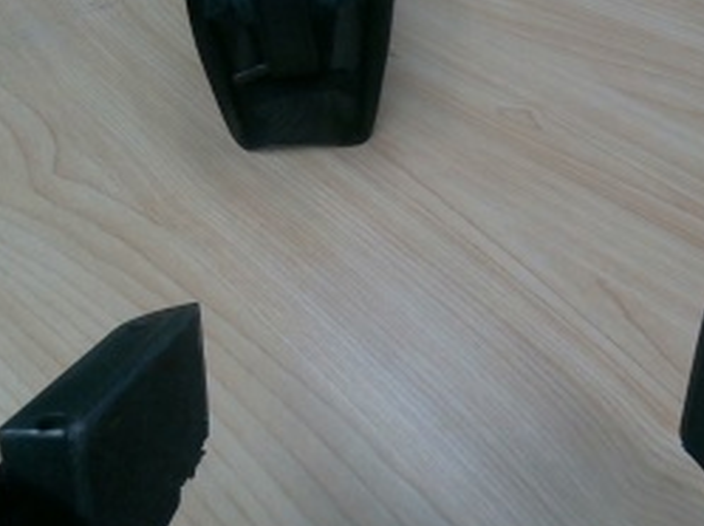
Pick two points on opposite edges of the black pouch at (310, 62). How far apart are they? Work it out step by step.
True size ~ 6.8 cm
Edges: (202, 62), (385, 62)
Size in the image = 385 - 202 = 183 px
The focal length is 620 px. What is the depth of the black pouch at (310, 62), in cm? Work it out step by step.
Depth = focal length * true size / size in the image = 620 * 6.8 / 183 = 23.0 cm
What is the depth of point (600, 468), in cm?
17.0
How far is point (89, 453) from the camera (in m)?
0.063
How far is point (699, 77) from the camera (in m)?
0.289
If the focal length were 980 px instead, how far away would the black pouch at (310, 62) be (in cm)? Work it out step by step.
Depth = focal length * true size / size in the image = 980 * 6.8 / 183 = 36.4 cm
